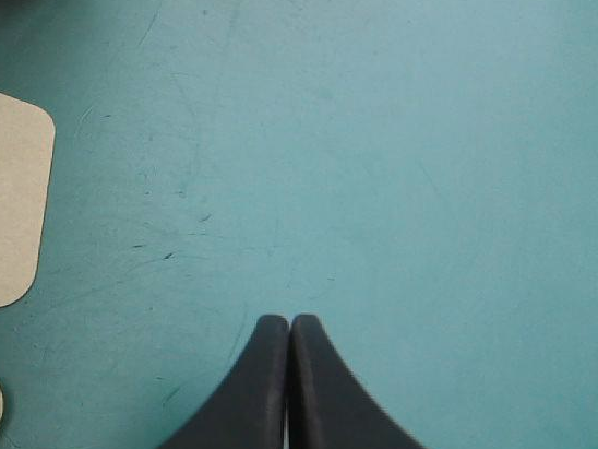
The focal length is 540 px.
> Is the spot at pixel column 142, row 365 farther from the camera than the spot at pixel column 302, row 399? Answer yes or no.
Yes.
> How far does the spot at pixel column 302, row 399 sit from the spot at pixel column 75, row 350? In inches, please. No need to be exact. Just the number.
9
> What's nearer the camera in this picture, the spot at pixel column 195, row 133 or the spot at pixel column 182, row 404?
spot at pixel column 182, row 404
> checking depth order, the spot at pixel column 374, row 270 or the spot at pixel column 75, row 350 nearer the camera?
spot at pixel column 75, row 350
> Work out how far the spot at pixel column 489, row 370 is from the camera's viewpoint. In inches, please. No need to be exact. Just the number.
14
